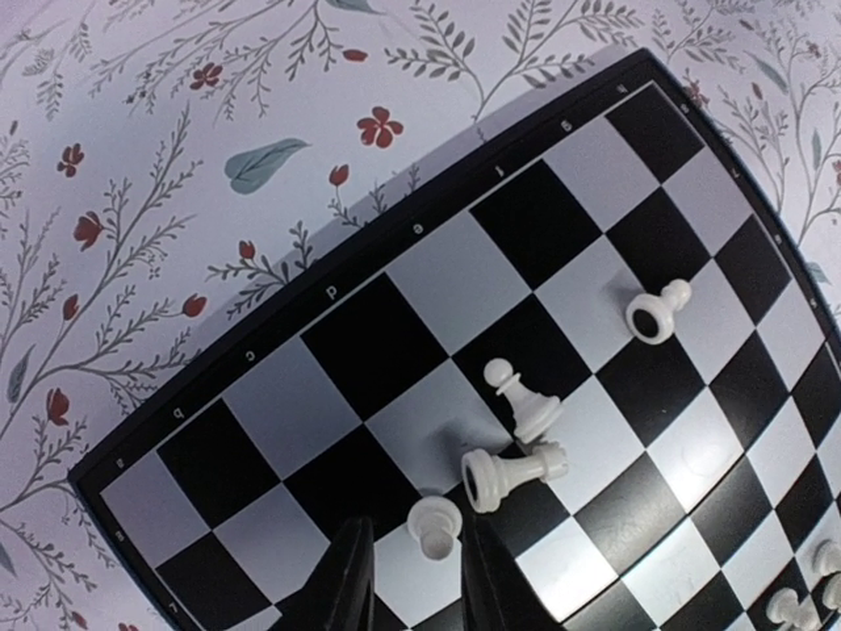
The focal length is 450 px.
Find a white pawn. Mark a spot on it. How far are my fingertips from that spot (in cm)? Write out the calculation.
Where the fingertips would meet: pixel (418, 536), depth ≈ 9.4 cm
White pawn: pixel (535, 410), depth ≈ 11.4 cm
Ahead = object depth - fingertip depth = 11.4 - 9.4 = 2.0 cm
Right of the fingertips ≈ 3.1 cm
Down from the fingertips ≈ -2.5 cm
Straight-line distance = √(ahead² + right² + down²) = √(2.0² + 3.1² + (-2.5)²) = 4.5 cm
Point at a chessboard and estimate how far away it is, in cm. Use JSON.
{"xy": [339, 404], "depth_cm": 12.7}
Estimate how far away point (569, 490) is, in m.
0.12
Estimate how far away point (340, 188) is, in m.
0.15
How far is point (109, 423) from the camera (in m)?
0.14
